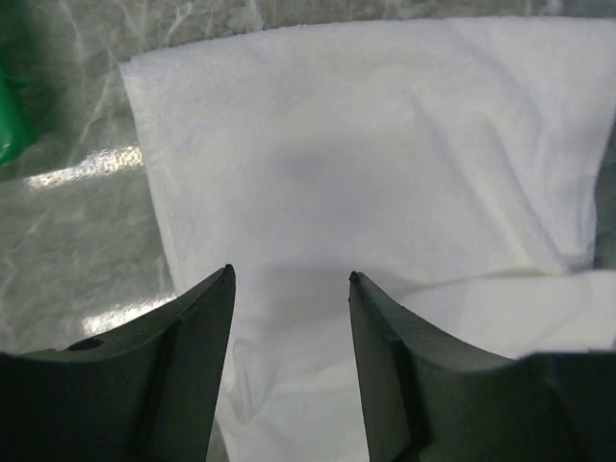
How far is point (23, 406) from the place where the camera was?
0.144ft

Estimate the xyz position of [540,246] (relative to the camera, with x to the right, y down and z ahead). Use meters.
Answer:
(0.219, 0.012, 0.349)

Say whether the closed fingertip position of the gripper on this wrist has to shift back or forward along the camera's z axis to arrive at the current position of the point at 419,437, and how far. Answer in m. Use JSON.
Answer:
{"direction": "back", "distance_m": 0.086}

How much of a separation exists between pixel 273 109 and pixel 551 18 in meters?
0.259

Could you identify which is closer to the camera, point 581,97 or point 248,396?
point 248,396

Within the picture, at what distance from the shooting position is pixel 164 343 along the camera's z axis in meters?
0.081

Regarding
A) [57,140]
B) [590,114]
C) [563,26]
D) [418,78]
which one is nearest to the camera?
[57,140]

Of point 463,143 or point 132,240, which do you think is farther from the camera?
point 463,143

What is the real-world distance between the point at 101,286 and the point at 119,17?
0.191m

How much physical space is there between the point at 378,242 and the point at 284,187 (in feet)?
0.313

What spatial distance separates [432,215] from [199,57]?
228mm

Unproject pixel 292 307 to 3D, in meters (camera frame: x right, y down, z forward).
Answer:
(-0.012, 0.063, 0.319)

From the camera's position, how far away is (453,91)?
1.040 feet

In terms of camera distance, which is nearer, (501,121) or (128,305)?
(128,305)

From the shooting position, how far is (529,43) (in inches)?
12.86

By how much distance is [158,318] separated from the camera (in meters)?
0.094

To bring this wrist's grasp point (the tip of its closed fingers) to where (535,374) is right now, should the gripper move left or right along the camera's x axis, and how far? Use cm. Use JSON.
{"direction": "right", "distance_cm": 2.7}

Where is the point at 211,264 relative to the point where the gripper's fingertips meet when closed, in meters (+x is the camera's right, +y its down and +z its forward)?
(-0.069, 0.007, 0.148)

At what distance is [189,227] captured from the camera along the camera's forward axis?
0.947 feet

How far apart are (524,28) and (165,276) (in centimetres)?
36.7

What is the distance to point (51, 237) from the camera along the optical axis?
10.55 inches

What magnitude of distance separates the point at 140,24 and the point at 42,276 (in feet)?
0.631

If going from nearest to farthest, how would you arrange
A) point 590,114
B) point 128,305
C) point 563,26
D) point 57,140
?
point 57,140 < point 128,305 < point 563,26 < point 590,114

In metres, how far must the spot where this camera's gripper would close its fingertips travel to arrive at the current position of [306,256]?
0.165

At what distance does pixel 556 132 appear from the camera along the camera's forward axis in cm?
34.9

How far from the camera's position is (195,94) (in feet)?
0.896

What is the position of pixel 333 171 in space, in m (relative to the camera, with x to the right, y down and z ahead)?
(0.022, -0.050, 0.307)
